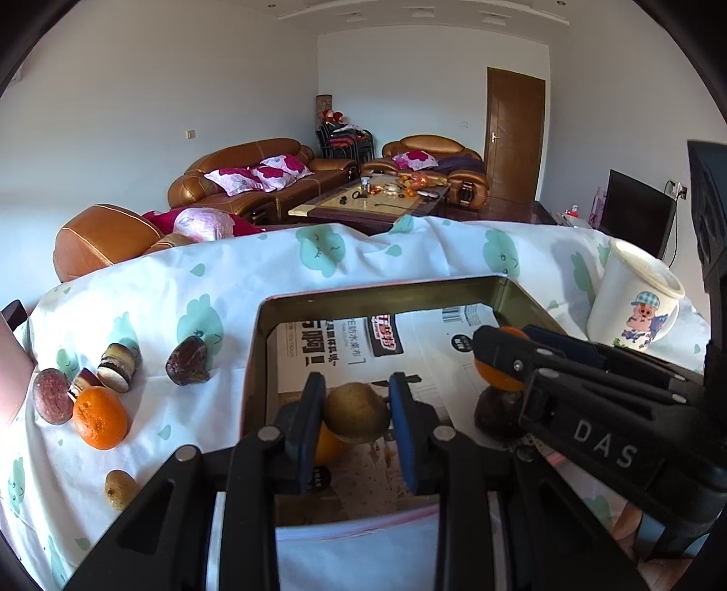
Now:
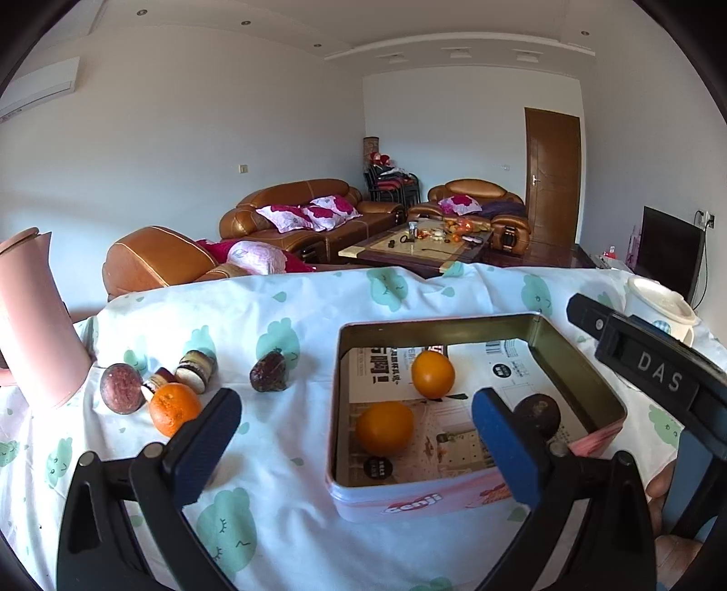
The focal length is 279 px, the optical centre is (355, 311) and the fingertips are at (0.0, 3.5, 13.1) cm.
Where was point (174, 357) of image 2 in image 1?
[100, 351]
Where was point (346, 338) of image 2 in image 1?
[269, 314]
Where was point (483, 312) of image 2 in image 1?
[437, 274]
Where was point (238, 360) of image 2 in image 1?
[160, 349]
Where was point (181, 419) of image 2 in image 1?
[102, 429]
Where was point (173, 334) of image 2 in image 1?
[98, 325]
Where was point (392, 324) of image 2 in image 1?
[325, 294]
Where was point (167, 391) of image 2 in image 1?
[86, 398]
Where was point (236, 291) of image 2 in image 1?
[153, 268]
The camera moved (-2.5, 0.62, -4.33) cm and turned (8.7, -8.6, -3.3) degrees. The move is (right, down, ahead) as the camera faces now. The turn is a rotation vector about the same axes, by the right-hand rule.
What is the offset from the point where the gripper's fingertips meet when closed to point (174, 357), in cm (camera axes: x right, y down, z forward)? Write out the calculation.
Same point in image 1: (100, 351)
Lens distortion: too large to triangulate
Estimated depth ≈ 26.0 cm
Right of the camera ≈ -20.2 cm
Down from the camera ≈ 5.1 cm
From the fingertips = (right, down, depth) − fingertips = (-20.2, 5.1, 26.0) − (0.0, 3.5, 13.1) = (-20.2, 1.6, 12.9) cm
Is that point where the fingertips would close? no
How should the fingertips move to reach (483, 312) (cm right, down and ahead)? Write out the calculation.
Same point in image 1: (437, 274)
Lens distortion: too large to triangulate
Estimated depth ≈ 26.0 cm
Right of the camera ≈ 13.0 cm
Down from the camera ≈ 0.1 cm
From the fingertips = (right, down, depth) − fingertips = (13.0, 0.1, 26.0) − (0.0, 3.5, 13.1) = (13.0, -3.4, 12.9) cm
Is that point where the fingertips would close? no
